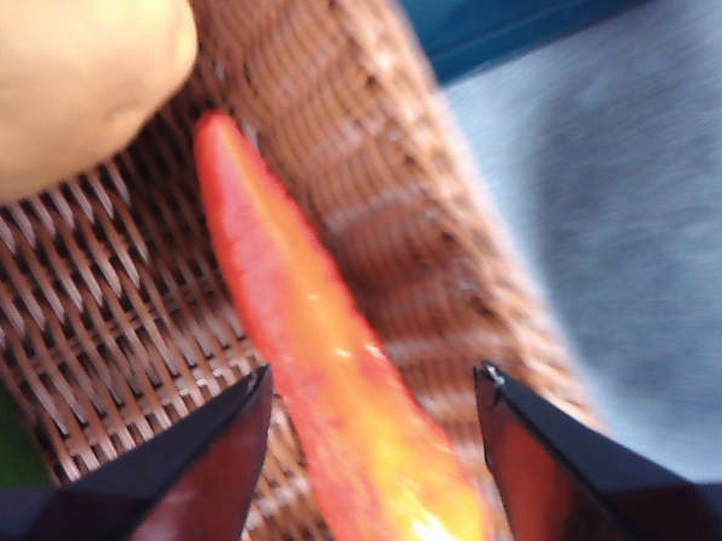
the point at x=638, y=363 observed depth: 22.6 centimetres
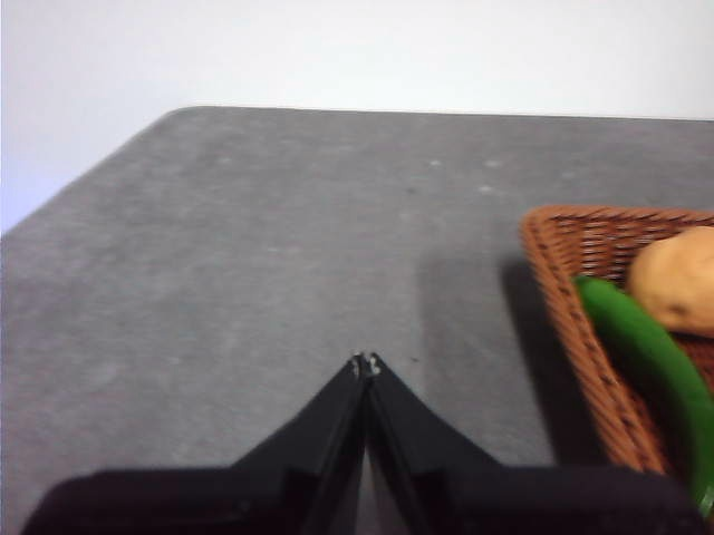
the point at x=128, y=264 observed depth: 39.5 centimetres
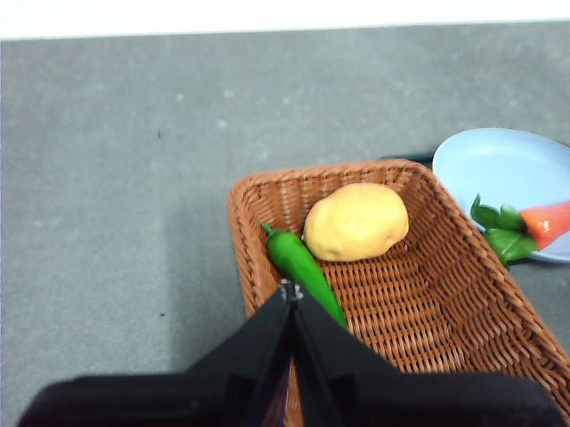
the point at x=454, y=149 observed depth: 49.5 centimetres
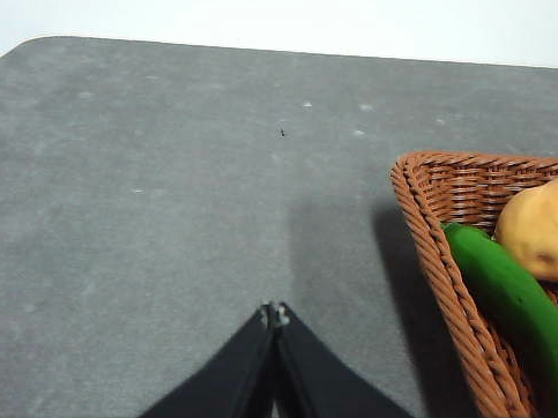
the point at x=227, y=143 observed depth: 49.3 centimetres
